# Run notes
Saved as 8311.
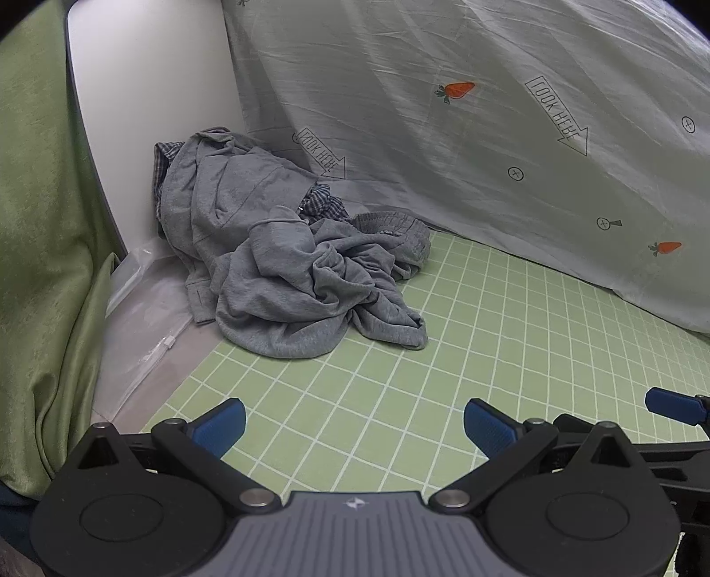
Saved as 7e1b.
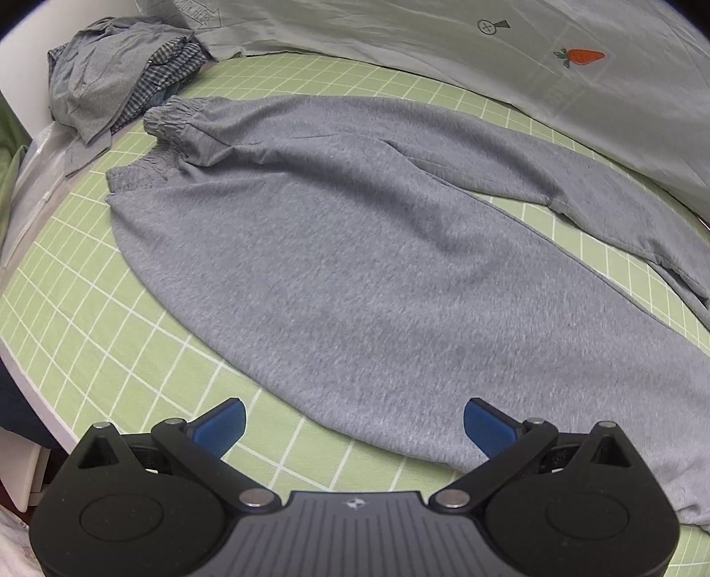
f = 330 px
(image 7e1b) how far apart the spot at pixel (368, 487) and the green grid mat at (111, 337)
0.260 m
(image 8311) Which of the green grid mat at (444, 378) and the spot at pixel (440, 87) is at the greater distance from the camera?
the spot at pixel (440, 87)
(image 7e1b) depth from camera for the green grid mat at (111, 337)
0.249 m
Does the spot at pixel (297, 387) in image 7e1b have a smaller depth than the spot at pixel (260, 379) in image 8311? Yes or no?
yes
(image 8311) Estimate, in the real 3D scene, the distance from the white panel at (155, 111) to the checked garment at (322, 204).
0.372 m
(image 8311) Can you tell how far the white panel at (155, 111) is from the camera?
0.426 m
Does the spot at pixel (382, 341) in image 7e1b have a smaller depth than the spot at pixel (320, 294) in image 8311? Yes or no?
yes
